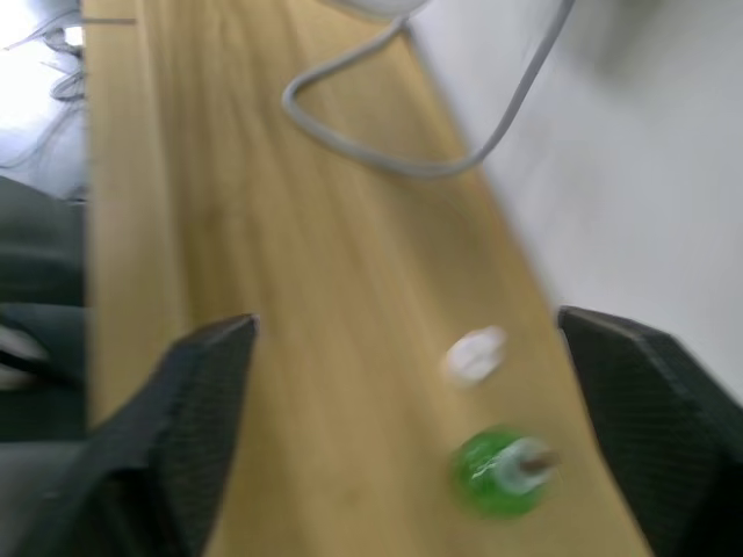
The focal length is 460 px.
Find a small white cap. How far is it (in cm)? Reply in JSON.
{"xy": [473, 359], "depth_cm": 27.5}
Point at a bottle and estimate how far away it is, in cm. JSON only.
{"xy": [504, 469], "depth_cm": 22.2}
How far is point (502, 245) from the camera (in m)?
0.343
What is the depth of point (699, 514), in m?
0.062
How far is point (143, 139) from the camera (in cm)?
34.0
